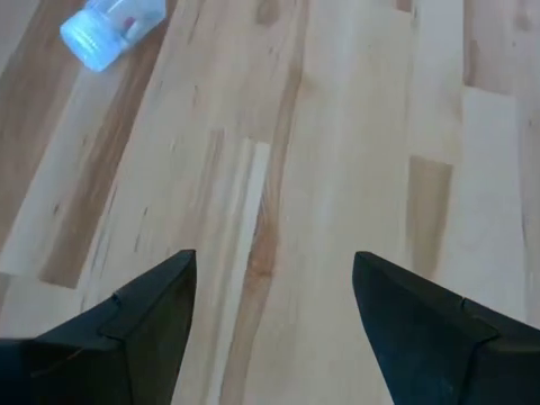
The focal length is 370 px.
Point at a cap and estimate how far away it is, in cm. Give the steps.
Location: (92, 38)
Edge pixels: (75, 55), (109, 21)
Size in the image = √((109 − 75)² + (55 − 21)²) = 48 px
True size ≈ 3.0 cm
Depth = focal length × true size ÷ size in the image = 370 × 3.0 ÷ 48 = 23.1 cm
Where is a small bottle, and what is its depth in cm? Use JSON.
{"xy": [113, 23], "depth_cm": 21.7}
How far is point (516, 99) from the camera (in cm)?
27.7
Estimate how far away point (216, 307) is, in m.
0.205
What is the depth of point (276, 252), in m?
0.219
